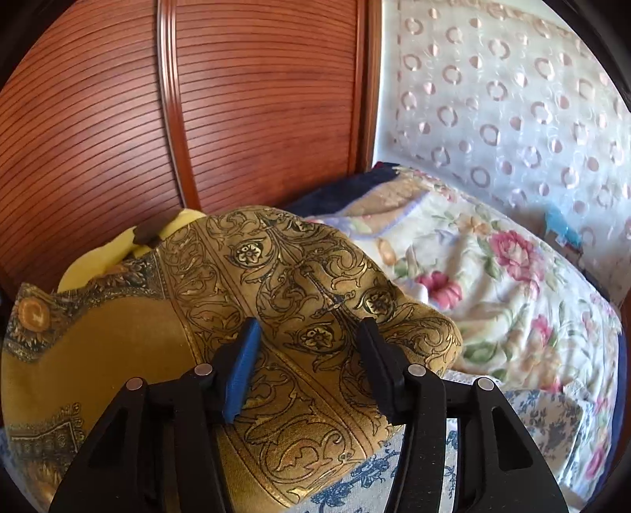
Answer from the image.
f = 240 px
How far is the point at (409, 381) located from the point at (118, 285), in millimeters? 179 mm
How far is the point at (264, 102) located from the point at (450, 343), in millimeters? 683 mm
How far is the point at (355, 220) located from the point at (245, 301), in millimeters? 496 mm
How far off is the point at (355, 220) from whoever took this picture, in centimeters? 58.5 cm
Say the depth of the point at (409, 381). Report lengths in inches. 2.7 in
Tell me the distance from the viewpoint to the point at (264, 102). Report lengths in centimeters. 55.2 cm
